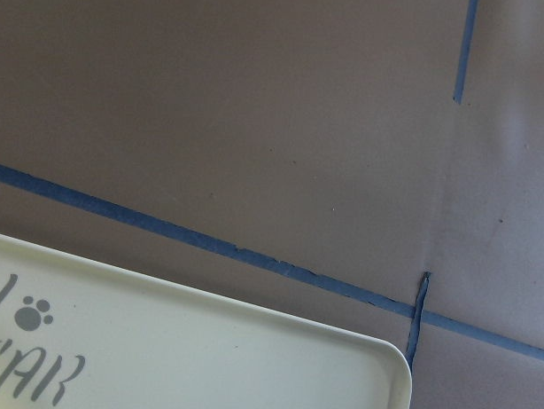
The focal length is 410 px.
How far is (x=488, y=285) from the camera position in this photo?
1.241 feet

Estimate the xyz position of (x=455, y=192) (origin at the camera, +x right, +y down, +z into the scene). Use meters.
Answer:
(0.170, -0.011, 0.379)

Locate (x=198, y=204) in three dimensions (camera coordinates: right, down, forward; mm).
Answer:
(-51, 0, 288)

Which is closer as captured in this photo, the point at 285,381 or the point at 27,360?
the point at 27,360

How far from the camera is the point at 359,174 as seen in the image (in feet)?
1.12

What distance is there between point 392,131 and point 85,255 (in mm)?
264

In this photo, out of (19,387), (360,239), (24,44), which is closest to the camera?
(19,387)

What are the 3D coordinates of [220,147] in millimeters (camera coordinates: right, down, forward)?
(-38, -41, 299)

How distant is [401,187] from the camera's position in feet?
1.17

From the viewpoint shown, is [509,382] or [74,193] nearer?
[74,193]

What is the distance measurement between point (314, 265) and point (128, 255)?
135 mm

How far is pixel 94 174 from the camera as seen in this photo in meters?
0.27

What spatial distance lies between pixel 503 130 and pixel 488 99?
0.04 m

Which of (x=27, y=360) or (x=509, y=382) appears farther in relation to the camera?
(x=509, y=382)

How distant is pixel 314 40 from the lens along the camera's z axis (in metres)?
0.34

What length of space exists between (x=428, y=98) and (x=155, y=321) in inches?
12.00

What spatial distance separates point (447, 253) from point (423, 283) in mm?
40

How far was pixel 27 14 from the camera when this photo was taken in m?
0.26

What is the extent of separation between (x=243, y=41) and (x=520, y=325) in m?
0.36

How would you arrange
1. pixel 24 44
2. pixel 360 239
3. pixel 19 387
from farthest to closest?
pixel 360 239 > pixel 24 44 > pixel 19 387

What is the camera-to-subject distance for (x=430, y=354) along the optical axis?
0.34 m

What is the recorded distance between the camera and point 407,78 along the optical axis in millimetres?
377

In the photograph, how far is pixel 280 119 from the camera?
32.2 cm
